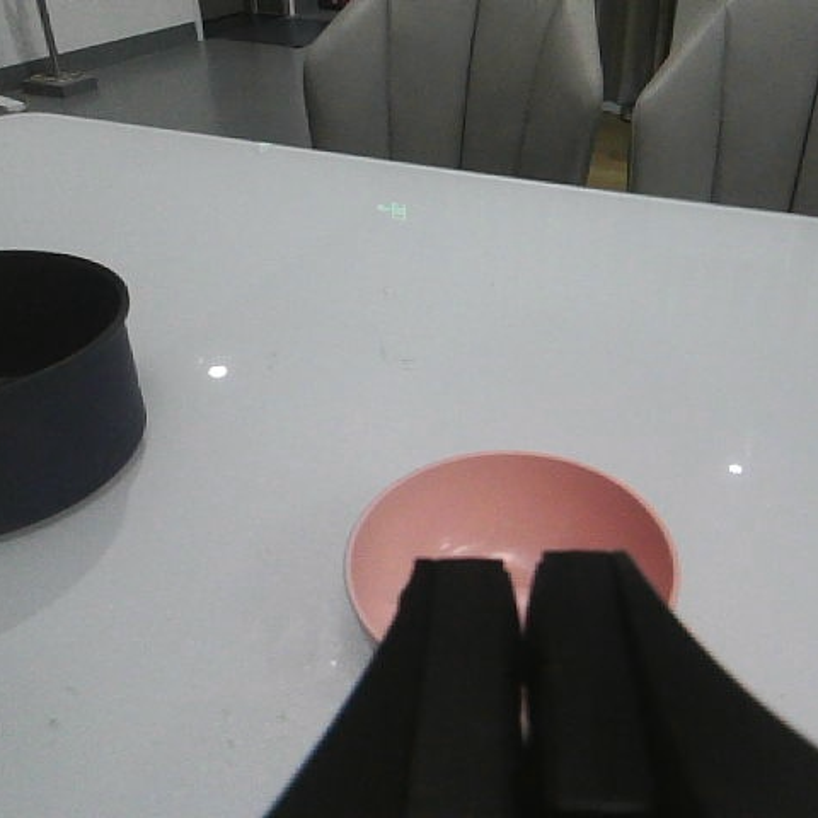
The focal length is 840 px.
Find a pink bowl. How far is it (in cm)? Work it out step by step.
Pixel: (510, 506)
Endpoints: (348, 556), (656, 517)
Span in pixels = sqrt((656 - 348)**2 + (556 - 517)**2) = 310 px
True span ~ 13.5 cm
Depth = focal length * true span / span in pixels = 840 * 13.5 / 310 = 36.6 cm
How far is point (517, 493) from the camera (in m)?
0.402
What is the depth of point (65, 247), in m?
0.717
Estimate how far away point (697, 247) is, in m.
0.769
